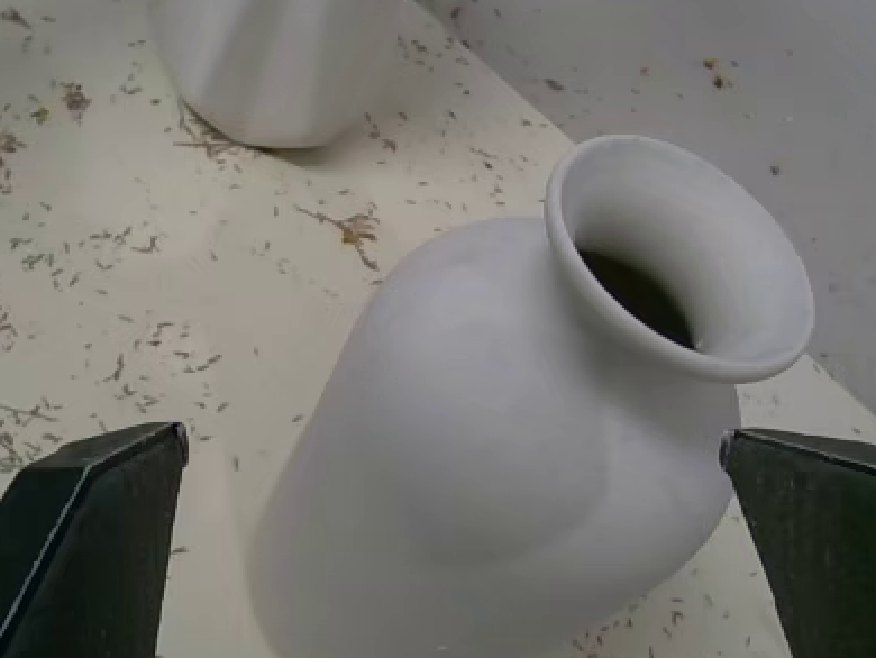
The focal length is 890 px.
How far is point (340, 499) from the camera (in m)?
0.17
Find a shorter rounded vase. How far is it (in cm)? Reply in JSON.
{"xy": [466, 474], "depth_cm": 13.7}
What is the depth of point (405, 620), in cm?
16.4
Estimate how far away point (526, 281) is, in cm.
13.5
